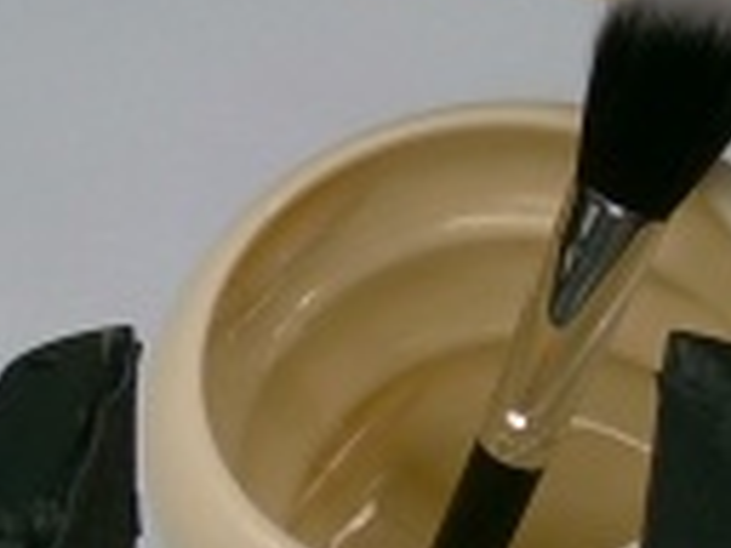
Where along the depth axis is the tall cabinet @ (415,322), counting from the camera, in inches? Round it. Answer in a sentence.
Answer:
The camera can't see the tall cabinet from here.
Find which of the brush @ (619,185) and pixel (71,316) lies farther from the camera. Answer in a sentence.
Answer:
Measured from the camera, the farther of the brush @ (619,185) and pixel (71,316) is pixel (71,316).
